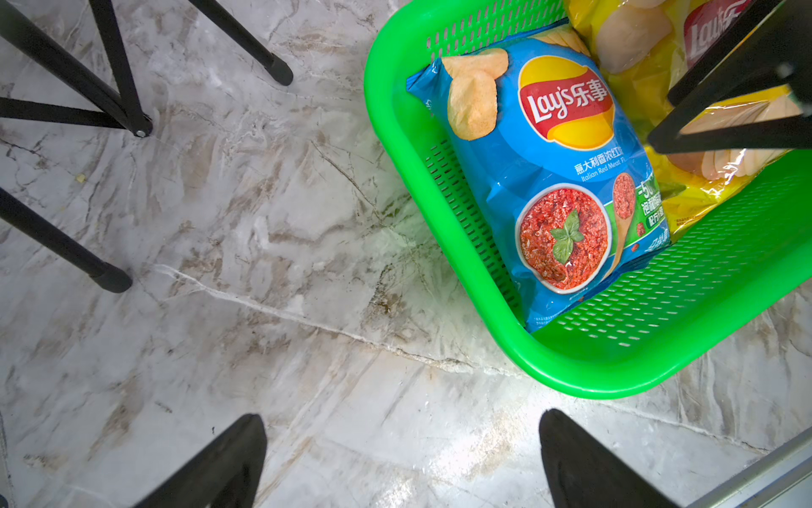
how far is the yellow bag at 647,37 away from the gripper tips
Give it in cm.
approximately 28.3cm
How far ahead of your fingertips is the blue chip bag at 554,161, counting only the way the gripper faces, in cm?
approximately 13.5cm
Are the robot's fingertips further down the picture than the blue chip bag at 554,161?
yes
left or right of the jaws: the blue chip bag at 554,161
right
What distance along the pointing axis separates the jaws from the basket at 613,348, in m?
approximately 0.071m
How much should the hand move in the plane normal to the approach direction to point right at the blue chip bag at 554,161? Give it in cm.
10.1cm to the right, then 5.9cm up
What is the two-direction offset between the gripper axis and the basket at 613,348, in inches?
5.1in to the right, then 1.4in down
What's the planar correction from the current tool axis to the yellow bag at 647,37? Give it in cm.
17.3cm to the right, then 13.0cm up
